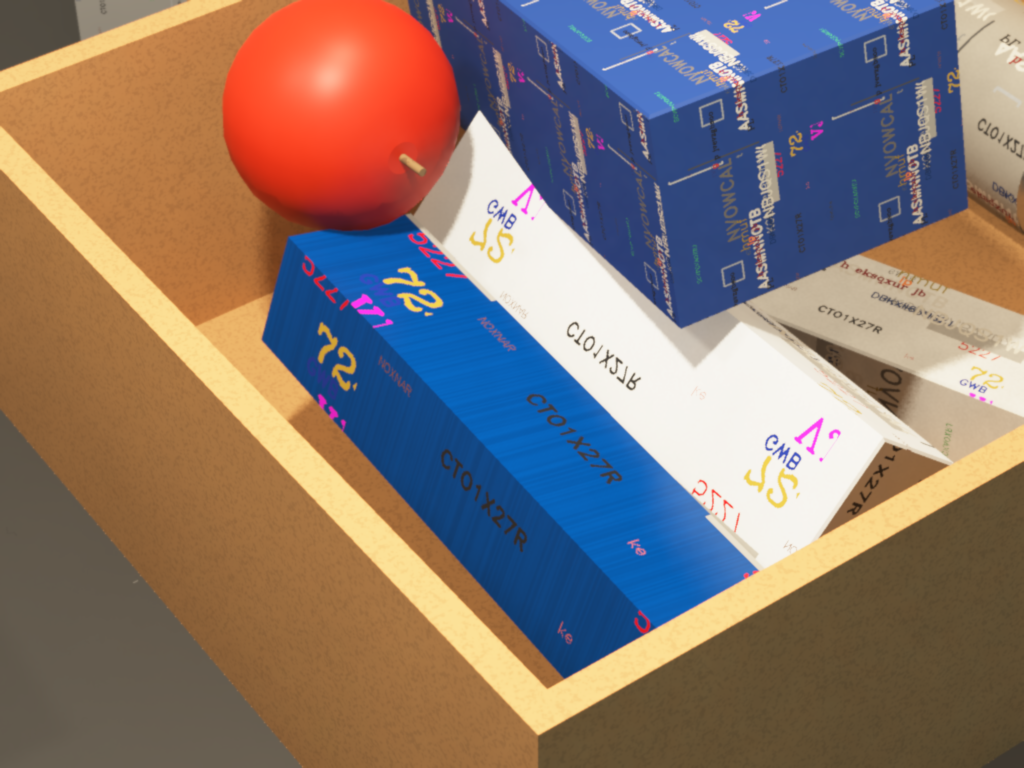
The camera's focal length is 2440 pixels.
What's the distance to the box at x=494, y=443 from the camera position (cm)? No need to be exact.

66 cm

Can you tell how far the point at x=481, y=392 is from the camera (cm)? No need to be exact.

67 cm

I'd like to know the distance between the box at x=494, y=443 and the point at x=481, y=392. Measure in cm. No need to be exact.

2 cm

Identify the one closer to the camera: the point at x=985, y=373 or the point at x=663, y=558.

the point at x=663, y=558

